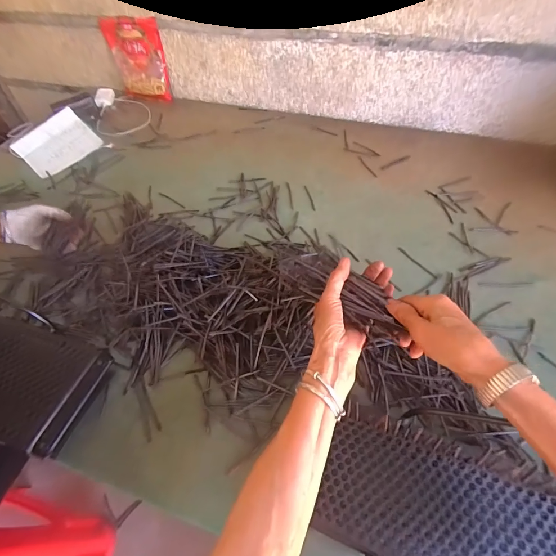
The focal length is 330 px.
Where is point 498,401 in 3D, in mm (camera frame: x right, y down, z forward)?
(198, 111, 295)

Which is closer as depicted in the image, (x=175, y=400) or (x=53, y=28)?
(x=175, y=400)

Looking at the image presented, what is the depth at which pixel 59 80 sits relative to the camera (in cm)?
122.2

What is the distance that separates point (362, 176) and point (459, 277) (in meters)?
0.365

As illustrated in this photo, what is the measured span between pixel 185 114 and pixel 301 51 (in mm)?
405

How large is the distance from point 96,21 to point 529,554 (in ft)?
5.085

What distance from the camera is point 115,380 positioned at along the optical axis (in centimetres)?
53.5

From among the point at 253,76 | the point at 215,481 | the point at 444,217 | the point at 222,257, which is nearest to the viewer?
the point at 215,481

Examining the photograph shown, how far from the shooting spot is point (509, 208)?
77.7 centimetres

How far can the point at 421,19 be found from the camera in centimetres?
81.1

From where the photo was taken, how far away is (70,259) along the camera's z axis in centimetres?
64.8

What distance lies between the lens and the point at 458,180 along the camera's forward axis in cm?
83.7

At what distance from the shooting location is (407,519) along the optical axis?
352mm

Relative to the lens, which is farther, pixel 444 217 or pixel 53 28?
pixel 53 28

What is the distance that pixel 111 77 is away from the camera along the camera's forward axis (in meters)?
1.175

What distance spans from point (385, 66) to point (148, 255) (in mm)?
804

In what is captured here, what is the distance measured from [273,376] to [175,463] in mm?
184

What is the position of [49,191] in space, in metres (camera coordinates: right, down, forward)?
(-0.578, -0.220, 0.831)

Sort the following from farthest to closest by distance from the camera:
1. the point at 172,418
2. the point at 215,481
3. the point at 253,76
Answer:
the point at 253,76, the point at 172,418, the point at 215,481

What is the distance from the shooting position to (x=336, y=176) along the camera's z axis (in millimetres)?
857

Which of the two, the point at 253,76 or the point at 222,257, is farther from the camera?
the point at 253,76

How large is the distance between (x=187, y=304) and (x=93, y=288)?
215 mm

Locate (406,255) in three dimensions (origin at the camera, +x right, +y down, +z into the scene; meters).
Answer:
(0.267, -0.047, 0.682)
